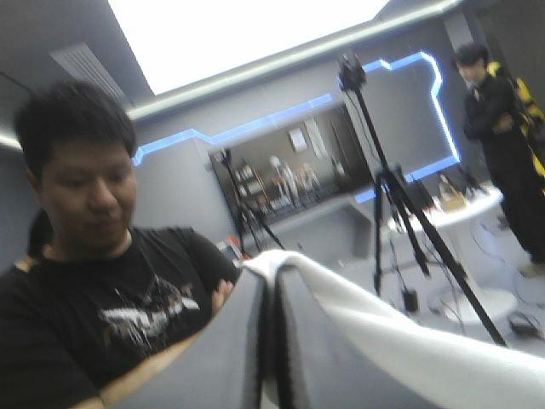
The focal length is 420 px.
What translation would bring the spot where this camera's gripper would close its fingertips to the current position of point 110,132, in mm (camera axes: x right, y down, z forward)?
(-209, -98, 432)

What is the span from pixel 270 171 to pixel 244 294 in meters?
3.566

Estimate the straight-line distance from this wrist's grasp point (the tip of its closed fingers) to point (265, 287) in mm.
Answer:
18

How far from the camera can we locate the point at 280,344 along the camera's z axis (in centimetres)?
9.5

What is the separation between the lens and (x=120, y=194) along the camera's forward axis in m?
0.585

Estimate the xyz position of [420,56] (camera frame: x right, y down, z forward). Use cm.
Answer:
(135.8, -114.2, 381.1)

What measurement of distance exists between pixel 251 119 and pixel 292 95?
0.416 metres

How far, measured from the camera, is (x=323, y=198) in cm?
368.7

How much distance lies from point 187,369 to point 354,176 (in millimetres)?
3715

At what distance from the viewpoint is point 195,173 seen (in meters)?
3.610

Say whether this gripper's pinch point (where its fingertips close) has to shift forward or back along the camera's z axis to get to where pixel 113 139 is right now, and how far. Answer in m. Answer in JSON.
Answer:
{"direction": "forward", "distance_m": 0.438}

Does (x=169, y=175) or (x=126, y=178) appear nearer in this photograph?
(x=126, y=178)

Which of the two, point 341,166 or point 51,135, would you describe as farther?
point 341,166

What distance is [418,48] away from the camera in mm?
3815

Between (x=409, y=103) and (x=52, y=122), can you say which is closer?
(x=52, y=122)

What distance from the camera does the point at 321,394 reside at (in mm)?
61

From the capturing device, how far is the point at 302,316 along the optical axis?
0.286 feet

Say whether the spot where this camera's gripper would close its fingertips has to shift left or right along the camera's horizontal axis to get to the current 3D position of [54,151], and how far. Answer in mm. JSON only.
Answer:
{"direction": "left", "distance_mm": 268}

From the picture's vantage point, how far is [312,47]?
3.625m

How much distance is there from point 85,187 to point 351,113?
335.3cm

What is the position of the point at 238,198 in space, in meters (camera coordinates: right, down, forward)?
(-0.262, 0.134, 3.642)

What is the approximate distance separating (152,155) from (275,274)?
3.617 m

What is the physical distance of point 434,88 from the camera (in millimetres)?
3819

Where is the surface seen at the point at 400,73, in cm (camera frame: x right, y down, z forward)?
(118.2, -98.9, 380.6)

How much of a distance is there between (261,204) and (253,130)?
648 millimetres
